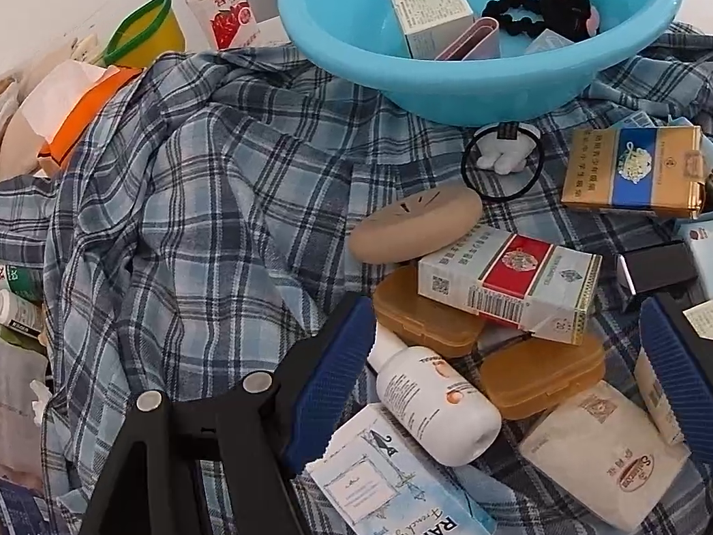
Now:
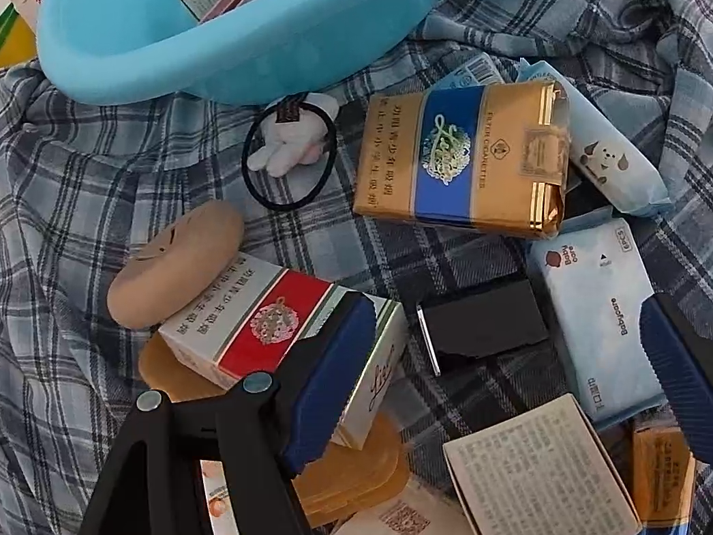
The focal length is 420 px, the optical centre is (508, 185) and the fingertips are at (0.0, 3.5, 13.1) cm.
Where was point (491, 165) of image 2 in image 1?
[664, 172]
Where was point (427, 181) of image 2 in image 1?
[622, 181]
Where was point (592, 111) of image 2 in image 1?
out of view
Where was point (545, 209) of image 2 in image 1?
[697, 198]
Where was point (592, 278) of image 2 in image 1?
out of view
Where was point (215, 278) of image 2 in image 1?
[465, 233]
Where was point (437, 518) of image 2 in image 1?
[622, 404]
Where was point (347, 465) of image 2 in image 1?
[567, 357]
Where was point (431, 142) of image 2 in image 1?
[624, 158]
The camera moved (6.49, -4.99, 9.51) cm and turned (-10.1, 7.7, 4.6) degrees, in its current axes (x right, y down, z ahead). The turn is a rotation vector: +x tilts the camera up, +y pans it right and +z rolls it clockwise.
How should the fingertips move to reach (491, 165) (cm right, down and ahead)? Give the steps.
In image 1: (664, 172)
Lens distortion: too large to triangulate
Estimated depth ≈ 15.0 cm
Right of the camera = (x − centre x) × depth ÷ focal length = (491 − 508) × 15.0 ÷ 420 = -0.6 cm
Down from the camera = (y − centre y) × depth ÷ focal length = (165 − 185) × 15.0 ÷ 420 = -0.7 cm
From the fingertips = (right, down, depth) − fingertips = (-0.6, -0.7, 15.0) − (0.0, 3.5, 13.1) = (-0.6, -4.2, 1.9) cm
Would closing now pinch that exact spot? no
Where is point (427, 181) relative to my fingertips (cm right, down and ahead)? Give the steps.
In image 1: (622, 181)
Lens distortion: small
With the camera's turn undone = (622, 181) rotated by (10.1, -7.7, -4.6) degrees = (561, 100)
Disparity in x = 561 − 427 = 134 px
Pixels from centre = 561 − 508 = 53 px
Depth = (focal length × move right − pixels from centre × move ahead) ÷ disparity = (420 × 6.49 − 53 × 9.51) ÷ 134 = (2725.8 − 504.03) ÷ 134 = 2221.77 ÷ 134 = 16.6 cm
Right of the camera = (x − centre x) × depth ÷ focal length = (427 − 508) × 16.6 ÷ 420 = -3.2 cm
Down from the camera = (y − centre y) × depth ÷ focal length = (181 − 185) × 16.6 ÷ 420 = -0.2 cm
From the fingertips = (right, down, depth) − fingertips = (-3.2, -0.2, 16.6) − (0.0, 3.5, 13.1) = (-3.2, -3.7, 3.5) cm
Would closing now pinch that exact spot? no
